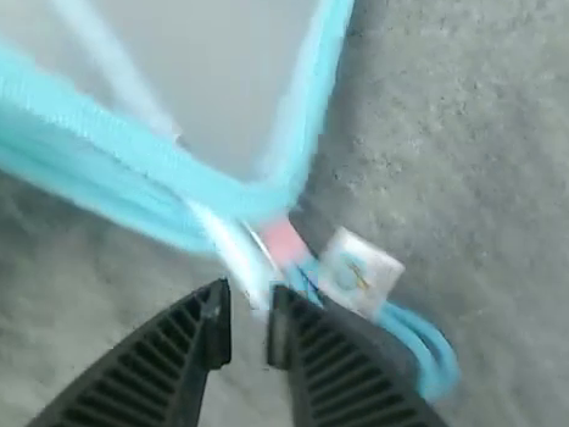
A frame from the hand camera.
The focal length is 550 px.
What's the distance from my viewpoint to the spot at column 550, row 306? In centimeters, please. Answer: 25.3
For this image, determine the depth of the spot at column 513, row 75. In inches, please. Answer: 10.5
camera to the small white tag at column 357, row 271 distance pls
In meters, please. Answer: 0.234
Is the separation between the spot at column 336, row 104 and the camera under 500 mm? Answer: yep
